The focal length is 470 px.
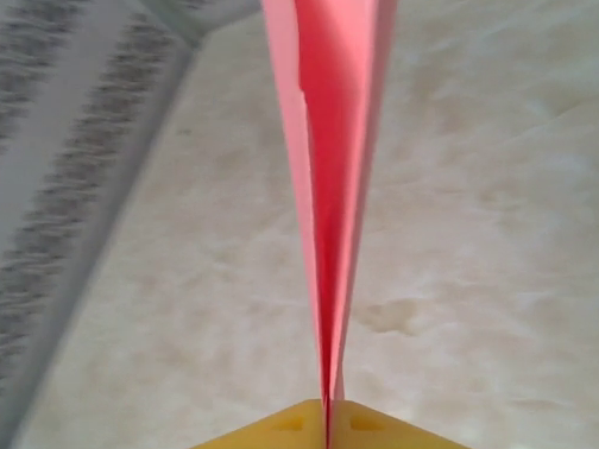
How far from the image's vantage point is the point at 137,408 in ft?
1.580

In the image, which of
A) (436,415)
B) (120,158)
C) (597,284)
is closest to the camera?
(597,284)

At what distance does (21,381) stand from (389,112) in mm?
592

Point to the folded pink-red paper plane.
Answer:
(325, 134)

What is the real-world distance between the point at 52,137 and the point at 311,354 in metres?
0.535

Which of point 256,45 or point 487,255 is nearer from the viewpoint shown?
point 487,255

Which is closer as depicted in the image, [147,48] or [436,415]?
[436,415]

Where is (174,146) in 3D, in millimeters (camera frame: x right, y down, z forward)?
(-180, -112, 692)

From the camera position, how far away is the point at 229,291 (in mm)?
464

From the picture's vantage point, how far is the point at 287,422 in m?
0.079

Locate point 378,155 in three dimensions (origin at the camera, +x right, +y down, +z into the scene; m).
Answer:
(0.069, -0.060, 0.408)

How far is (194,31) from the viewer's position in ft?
2.614

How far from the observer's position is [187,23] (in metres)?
0.789

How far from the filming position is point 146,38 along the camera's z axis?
0.767 m

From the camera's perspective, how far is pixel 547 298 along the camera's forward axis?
0.264 m

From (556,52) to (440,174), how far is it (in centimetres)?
11.9

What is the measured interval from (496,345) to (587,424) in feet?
0.207

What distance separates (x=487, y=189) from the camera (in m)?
0.322
